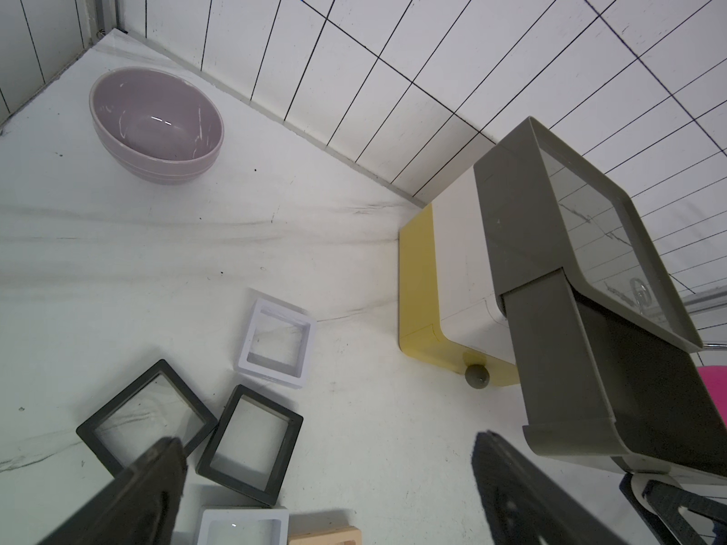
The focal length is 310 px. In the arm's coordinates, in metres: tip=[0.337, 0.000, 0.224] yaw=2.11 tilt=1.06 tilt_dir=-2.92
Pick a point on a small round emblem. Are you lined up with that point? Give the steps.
Small round emblem: at (639, 288)
Where the gripper would land if it went straight down: (203, 452)
Gap right in the image ≈ 0.343 m
Gap up in the image ≈ 0.126 m
Image right, in the arm's axes = (cos(yaw), sin(yaw)) = (cos(2.11), sin(2.11)) = (-0.513, 0.858)
Image up, in the arm's axes = (-sin(yaw), cos(yaw)) = (-0.858, -0.513)
Move = gap right × image right + gap up × image up = 0.343 × (-0.513, 0.858) + 0.126 × (-0.858, -0.513) = (-0.284, 0.230) m
New position = tip + move = (0.337, 0.000) + (-0.284, 0.230) = (0.053, 0.230) m
Distance to move = √((-0.284)² + 0.230²) = 0.365 m
Lined up (within 0.02 m)? 0.365 ≥ 0.02, so no
